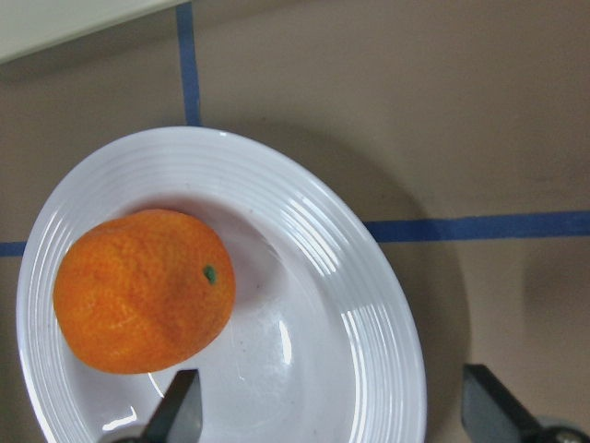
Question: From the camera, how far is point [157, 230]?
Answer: 0.179 metres

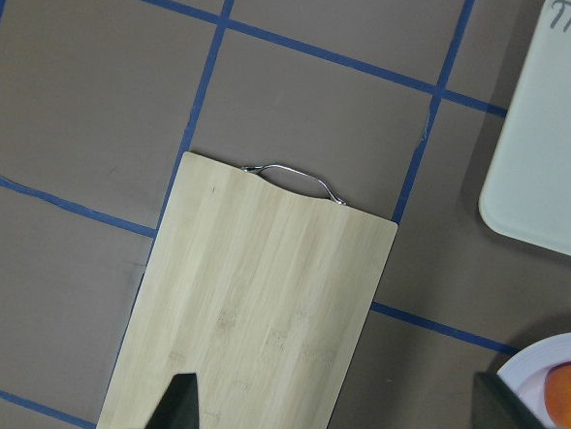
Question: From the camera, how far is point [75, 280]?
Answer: 0.504 metres

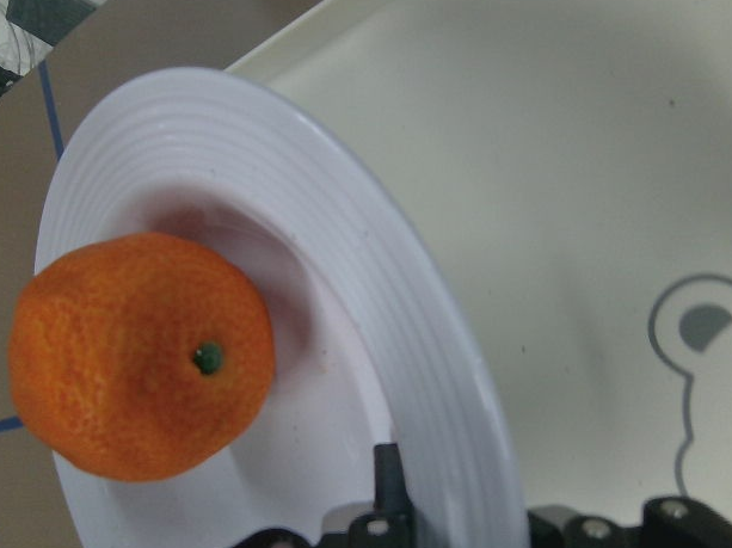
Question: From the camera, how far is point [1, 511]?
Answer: 0.454 metres

